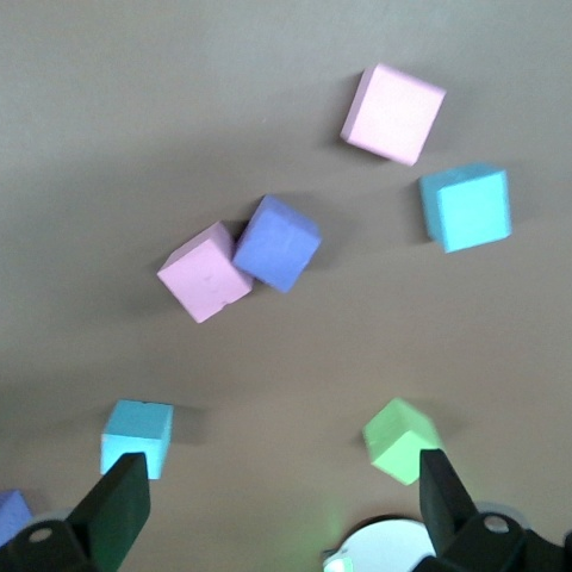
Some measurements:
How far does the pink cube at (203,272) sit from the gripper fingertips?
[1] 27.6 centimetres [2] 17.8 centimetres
1
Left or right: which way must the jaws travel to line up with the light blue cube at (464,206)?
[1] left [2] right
2
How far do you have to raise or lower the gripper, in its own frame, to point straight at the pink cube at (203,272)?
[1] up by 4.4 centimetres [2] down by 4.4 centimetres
1
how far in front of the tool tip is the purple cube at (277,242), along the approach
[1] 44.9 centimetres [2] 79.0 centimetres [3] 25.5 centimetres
3
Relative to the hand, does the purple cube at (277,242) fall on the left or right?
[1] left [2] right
1
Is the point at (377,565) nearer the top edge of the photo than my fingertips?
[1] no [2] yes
1
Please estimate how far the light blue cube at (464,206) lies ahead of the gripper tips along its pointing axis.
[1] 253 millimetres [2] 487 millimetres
1
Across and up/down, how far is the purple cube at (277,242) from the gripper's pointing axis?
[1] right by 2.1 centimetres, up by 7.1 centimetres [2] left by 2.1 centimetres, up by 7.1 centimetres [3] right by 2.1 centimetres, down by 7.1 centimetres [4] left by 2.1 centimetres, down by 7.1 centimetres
2
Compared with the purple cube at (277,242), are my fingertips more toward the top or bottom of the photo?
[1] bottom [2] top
1
